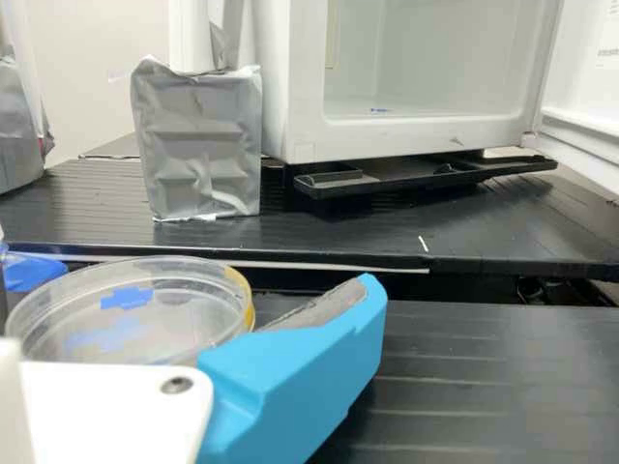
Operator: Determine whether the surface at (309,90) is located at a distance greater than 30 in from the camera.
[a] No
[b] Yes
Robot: a
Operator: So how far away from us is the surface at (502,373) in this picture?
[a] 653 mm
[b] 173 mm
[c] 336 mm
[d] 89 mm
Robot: b
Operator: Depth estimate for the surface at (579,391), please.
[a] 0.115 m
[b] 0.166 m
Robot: b
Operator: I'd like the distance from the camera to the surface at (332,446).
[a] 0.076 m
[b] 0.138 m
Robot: b
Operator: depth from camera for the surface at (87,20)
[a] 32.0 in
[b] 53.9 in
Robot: a
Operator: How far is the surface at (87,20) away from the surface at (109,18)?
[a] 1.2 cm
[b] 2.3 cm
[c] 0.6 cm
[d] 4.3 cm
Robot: d
